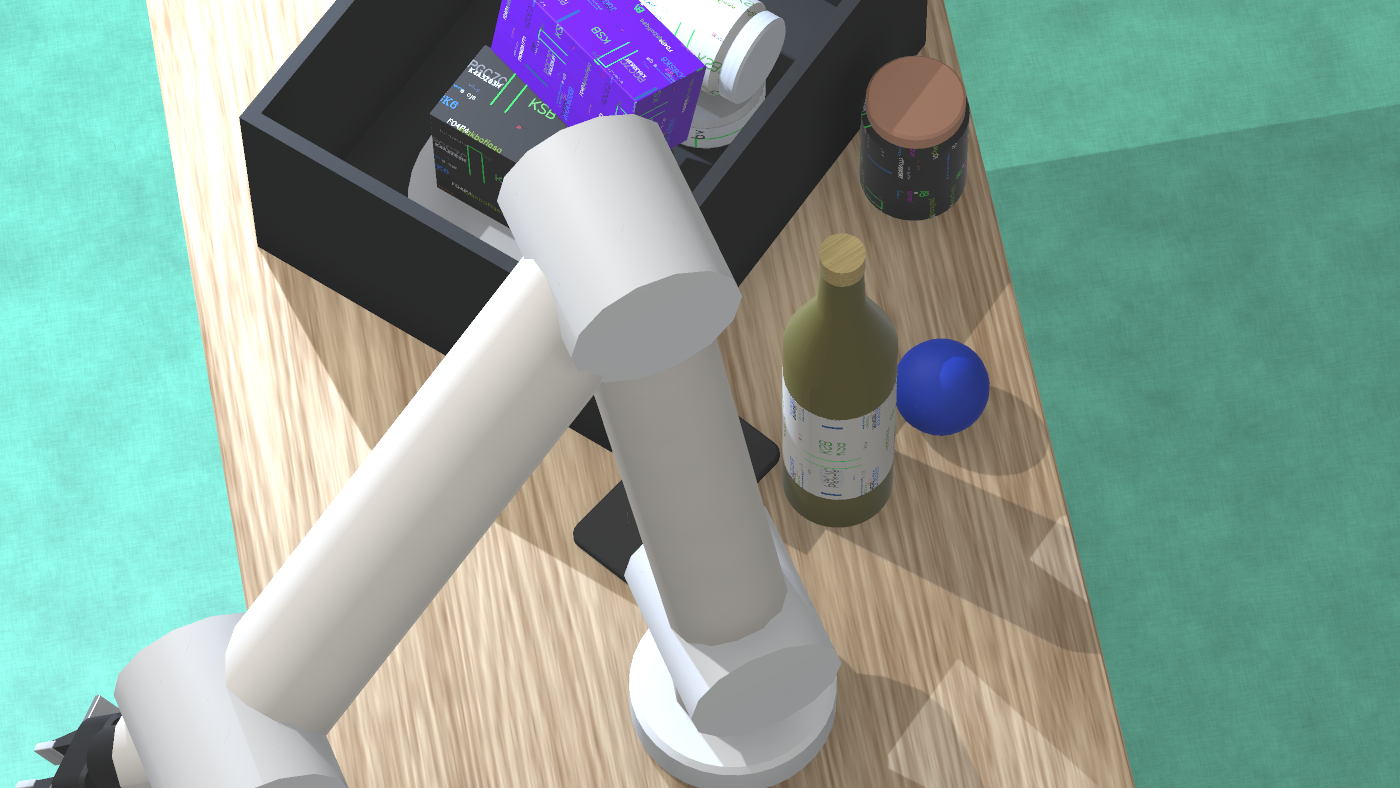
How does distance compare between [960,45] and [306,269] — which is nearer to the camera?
[306,269]

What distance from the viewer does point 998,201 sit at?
5.067 m

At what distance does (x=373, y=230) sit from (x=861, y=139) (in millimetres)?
355

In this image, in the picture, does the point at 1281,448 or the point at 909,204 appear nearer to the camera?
the point at 909,204

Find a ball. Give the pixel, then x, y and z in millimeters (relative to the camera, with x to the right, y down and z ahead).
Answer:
[941,387], at (164, -4, 4070)

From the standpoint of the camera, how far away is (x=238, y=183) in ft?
13.875

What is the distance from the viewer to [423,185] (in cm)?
420.4

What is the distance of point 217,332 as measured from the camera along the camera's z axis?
4.169m

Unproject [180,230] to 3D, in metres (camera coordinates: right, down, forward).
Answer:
(-0.439, -0.138, 5.061)

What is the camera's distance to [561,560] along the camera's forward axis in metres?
4.078

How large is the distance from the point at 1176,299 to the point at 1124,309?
0.045 m

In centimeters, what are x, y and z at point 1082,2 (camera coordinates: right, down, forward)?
(33.0, -33.8, 516.5)

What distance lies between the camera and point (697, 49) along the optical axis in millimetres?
4164

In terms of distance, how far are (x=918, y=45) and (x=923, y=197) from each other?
14.5 cm

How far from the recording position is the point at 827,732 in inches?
157.39

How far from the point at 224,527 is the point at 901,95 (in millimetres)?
1002

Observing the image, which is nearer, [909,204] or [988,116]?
[909,204]

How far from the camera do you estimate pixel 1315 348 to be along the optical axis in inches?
196.59

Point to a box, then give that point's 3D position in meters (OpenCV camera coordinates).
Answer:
(601,61), at (-0.067, -0.225, 4.047)
